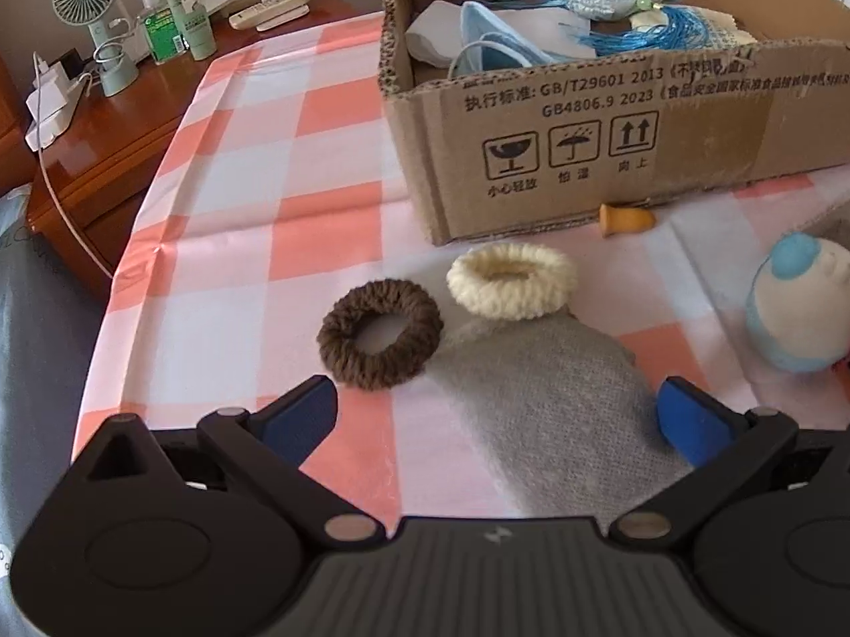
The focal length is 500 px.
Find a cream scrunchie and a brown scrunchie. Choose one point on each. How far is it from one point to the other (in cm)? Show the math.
Cream scrunchie: pixel (510, 279), depth ≈ 18.1 cm
Brown scrunchie: pixel (380, 336), depth ≈ 18.2 cm
Offset across the image ≈ 5.3 cm
Depth offset = 18.2 - 18.1 = 0.1 cm
Distance = √(offset across the image² + depth offset²) = √(5.3² + 0.1²) = 5.3 cm
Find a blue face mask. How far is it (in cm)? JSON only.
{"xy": [497, 41], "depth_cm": 21.0}
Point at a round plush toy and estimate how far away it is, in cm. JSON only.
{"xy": [808, 312], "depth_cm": 13.7}
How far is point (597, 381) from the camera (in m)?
0.149
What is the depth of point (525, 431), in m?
0.145
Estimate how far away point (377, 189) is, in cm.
24.2
